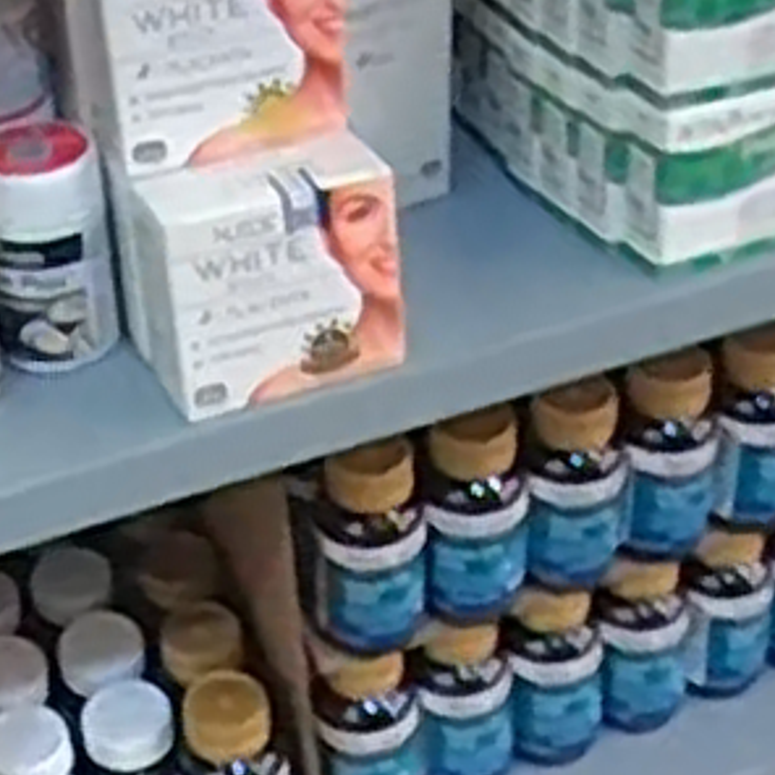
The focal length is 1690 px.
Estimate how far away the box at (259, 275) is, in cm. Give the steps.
Endpoints: (126, 306), (400, 243)
Physical size: about 11.0 cm
Size in pixels = sqrt((400 - 126)^2 + (306 - 243)^2) = 281 px
Distance = focal length * physical size / size in pixels = 1690 * 11.0 / 281 = 66.2 cm
